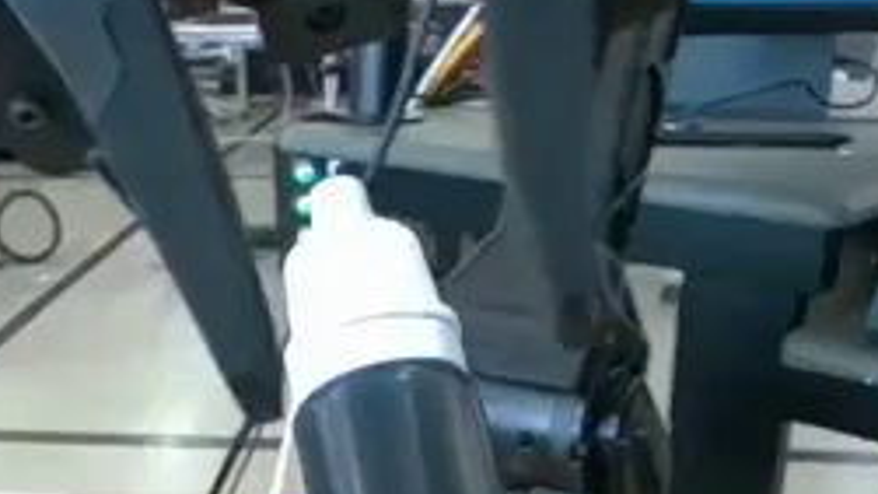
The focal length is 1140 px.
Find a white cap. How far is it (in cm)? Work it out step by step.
Location: (369, 317)
Edges: (286, 298), (426, 264)
Span in pixels = √((426 - 286)² + (298 - 264)²) = 144 px
Actual span ≈ 1.4 cm
Distance = focal length · actual span / span in pixels = 1140 · 1.4 / 144 = 11.1 cm
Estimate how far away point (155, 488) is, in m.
2.58
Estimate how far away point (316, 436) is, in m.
0.10
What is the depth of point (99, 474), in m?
2.65
